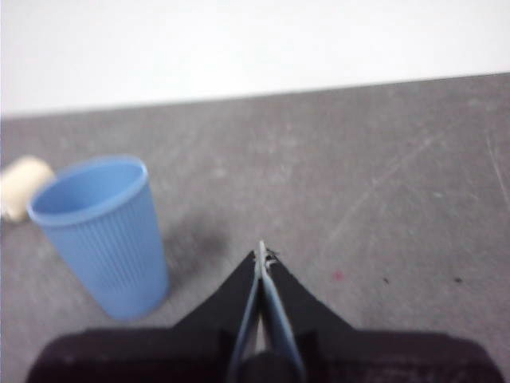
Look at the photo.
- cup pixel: (104, 231)
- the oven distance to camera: oven not found
